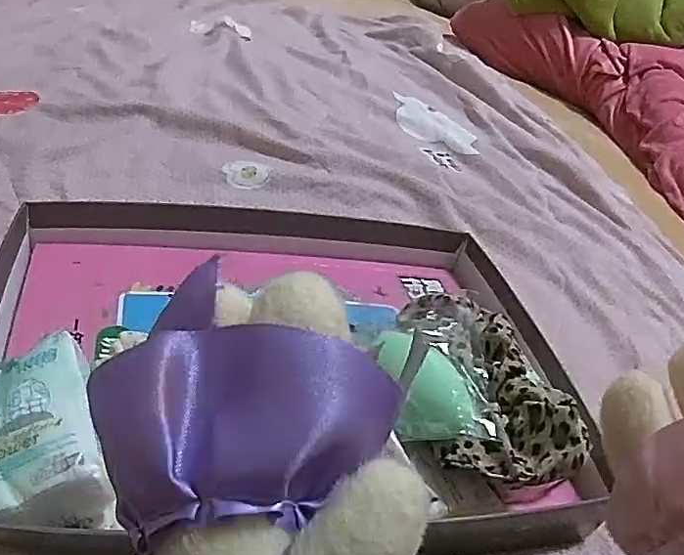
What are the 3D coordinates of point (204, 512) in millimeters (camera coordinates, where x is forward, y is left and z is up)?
(88, 22, -37)

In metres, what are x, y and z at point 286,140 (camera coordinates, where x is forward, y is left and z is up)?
(0.502, 0.045, 0.118)

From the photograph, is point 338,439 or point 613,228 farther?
point 613,228

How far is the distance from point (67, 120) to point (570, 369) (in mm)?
433

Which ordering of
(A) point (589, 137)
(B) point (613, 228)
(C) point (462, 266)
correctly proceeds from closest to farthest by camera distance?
(C) point (462, 266) < (B) point (613, 228) < (A) point (589, 137)

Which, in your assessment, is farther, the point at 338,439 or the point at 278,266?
the point at 278,266

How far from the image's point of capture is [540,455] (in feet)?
0.799

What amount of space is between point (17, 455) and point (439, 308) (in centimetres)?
20.0

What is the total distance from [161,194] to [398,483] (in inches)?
14.25

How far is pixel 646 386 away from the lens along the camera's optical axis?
0.495 feet

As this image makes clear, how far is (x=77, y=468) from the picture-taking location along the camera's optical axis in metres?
0.179

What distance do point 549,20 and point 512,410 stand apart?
956 mm

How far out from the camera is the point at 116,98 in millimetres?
503

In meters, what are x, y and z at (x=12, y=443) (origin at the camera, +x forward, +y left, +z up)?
(0.184, 0.117, -0.056)

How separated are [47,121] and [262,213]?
226 mm

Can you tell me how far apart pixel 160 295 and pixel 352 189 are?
0.196 m

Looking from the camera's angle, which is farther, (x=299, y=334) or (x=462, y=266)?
(x=462, y=266)

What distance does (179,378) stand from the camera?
0.096 m

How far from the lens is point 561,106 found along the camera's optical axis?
0.993 m

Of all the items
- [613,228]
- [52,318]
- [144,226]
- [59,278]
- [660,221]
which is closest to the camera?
[52,318]

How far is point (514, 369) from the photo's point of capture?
0.877 ft

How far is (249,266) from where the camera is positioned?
37.5 cm

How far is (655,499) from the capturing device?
0.430ft
